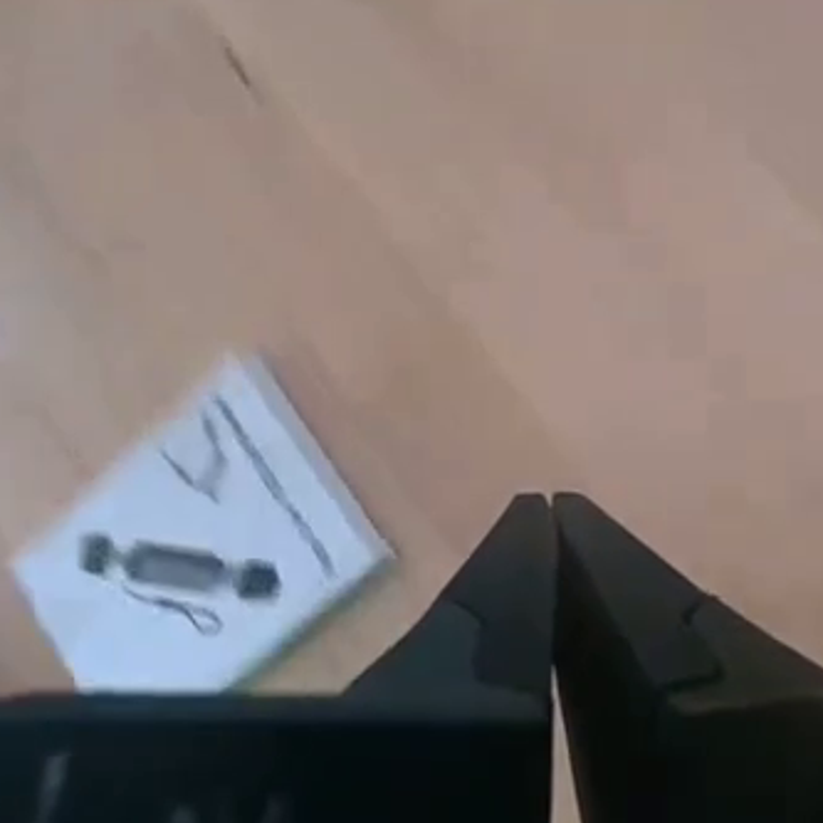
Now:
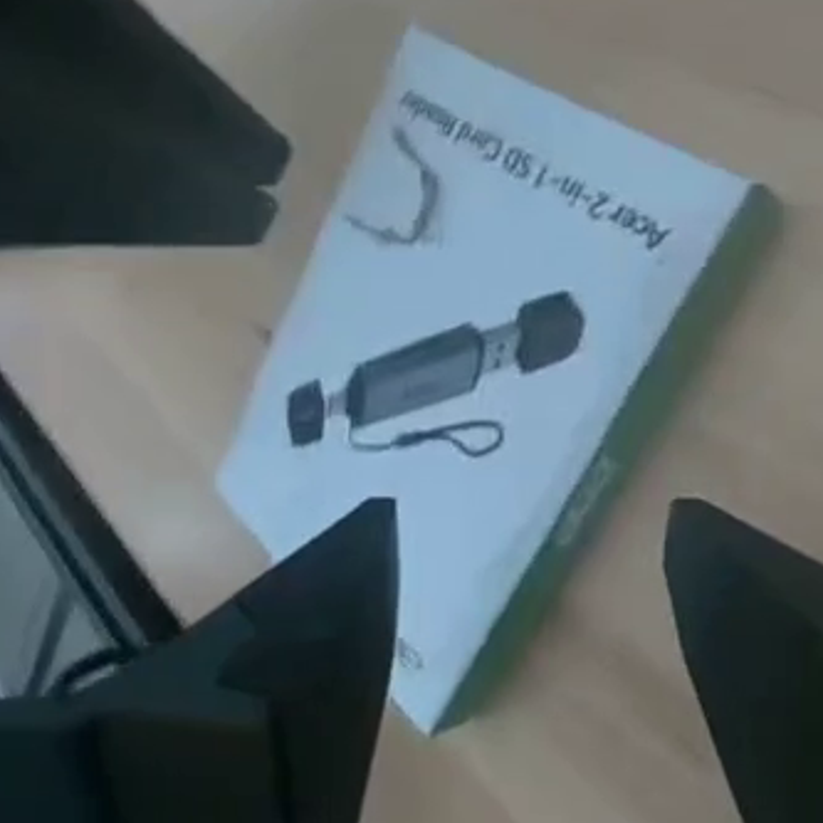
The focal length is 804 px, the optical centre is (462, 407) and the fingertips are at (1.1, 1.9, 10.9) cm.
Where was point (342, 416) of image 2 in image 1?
[121, 568]
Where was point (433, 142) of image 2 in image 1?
[228, 439]
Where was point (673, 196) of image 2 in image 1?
[341, 550]
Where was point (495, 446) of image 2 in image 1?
[214, 632]
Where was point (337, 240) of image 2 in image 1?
[149, 457]
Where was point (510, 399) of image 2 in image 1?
[228, 608]
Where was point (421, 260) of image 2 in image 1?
[202, 504]
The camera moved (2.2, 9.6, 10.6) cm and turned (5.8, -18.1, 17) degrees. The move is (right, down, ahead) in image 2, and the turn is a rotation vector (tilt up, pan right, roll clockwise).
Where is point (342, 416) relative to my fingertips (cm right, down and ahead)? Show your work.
In image 1: (121, 568)
Lens distortion: small
With the camera's turn undone = (121, 568) rotated by (-5.8, 18.1, -17) degrees = (454, 694)
Shift in y = 694 - 416 = 278 px
Pixels from centre = 694 - 407 = 287 px
Depth = (focal length * move down - pixels from centre * move ahead) / shift = (804 * 9.6 - 287 * 10.6) / 278 = (7718.4 - 3042.2) / 278 = 4676.2 / 278 = 16.8 cm
Right of the camera = (x - centre x) * depth / focal length = (342 - 462) * 16.8 / 804 = -2.5 cm
Down from the camera = (y - centre y) * depth / focal length = (416 - 407) * 16.8 / 804 = 0.2 cm
From the fingertips = (right, down, depth) - fingertips = (-2.5, 0.2, 16.8) - (1.1, 1.9, 10.9) = (-3.6, -1.7, 5.9) cm
If I closed now, would that point be between the fingertips? no
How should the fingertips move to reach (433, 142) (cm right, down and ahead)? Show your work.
In image 1: (228, 439)
Lens distortion: small
With the camera's turn undone = (228, 439) rotated by (-5.8, 18.1, -17) degrees = (515, 547)
Shift in y = 547 - 142 = 405 px
Pixels from centre = 547 - 407 = 140 px
Depth = (focal length * move down - pixels from centre * move ahead) / shift = (804 * 9.6 - 140 * 10.6) / 405 = (7718.4 - 1484) / 405 = 6234.4 / 405 = 15.4 cm
Right of the camera = (x - centre x) * depth / focal length = (433 - 462) * 15.4 / 804 = -0.6 cm
Down from the camera = (y - centre y) * depth / focal length = (142 - 407) * 15.4 / 804 = -5.1 cm
From the fingertips = (right, down, depth) - fingertips = (-0.6, -5.1, 15.4) - (1.1, 1.9, 10.9) = (-1.7, -7.0, 4.5) cm
If I closed now, would that point be between the fingertips? no
